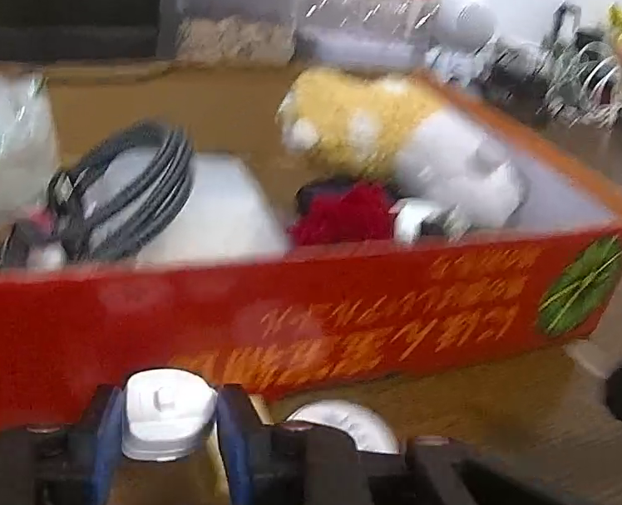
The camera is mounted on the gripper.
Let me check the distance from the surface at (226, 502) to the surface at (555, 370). 17.4 cm
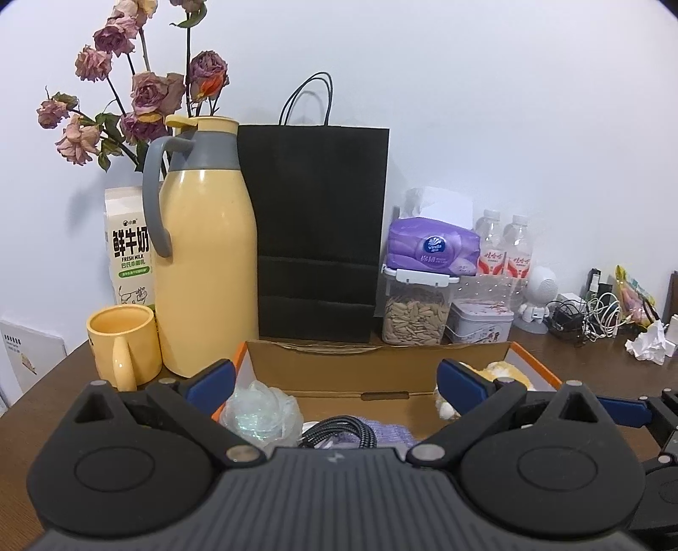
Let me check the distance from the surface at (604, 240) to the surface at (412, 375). 64.6 cm
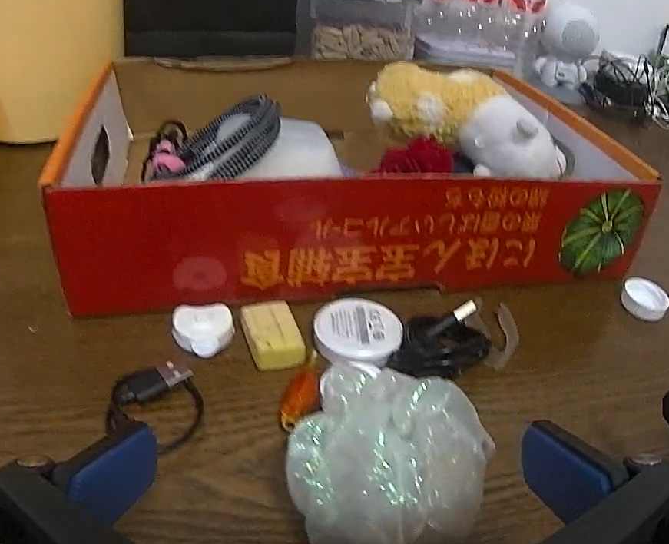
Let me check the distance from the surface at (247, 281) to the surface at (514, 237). 13.7 cm
